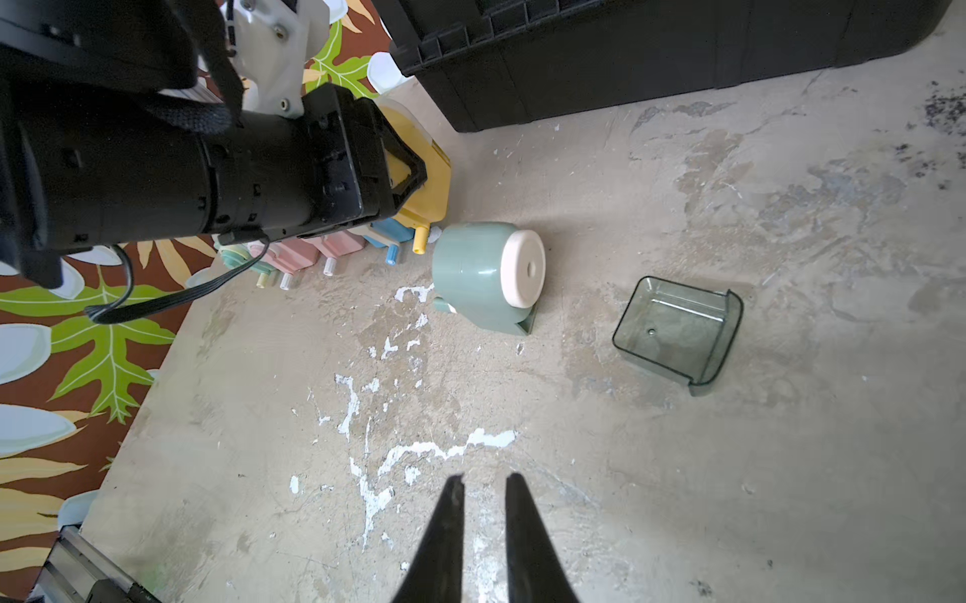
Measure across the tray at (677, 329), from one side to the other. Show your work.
Real span: about 5.6 cm
Edges: (659, 367), (697, 287)
Span in the image = sqrt((697 - 659)^2 + (367 - 287)^2) = 89 px
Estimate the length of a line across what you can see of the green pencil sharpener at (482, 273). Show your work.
Real span: about 7.8 cm
Edges: (432, 263), (542, 285)
Span in the image = sqrt((542 - 432)^2 + (285 - 263)^2) = 112 px
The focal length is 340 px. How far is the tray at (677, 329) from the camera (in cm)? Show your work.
Distance = focal length * real span / span in the image = 340 * 5.6 / 89 = 21.4 cm
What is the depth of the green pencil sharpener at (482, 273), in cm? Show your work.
Distance = focal length * real span / span in the image = 340 * 7.8 / 112 = 23.7 cm
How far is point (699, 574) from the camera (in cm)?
17.2
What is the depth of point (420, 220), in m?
0.300
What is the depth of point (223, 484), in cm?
38.2
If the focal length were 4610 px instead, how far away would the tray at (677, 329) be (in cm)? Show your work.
Distance = focal length * real span / span in the image = 4610 * 5.6 / 89 = 290.1 cm
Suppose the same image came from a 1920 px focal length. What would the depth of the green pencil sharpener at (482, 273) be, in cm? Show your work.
Distance = focal length * real span / span in the image = 1920 * 7.8 / 112 = 133.7 cm
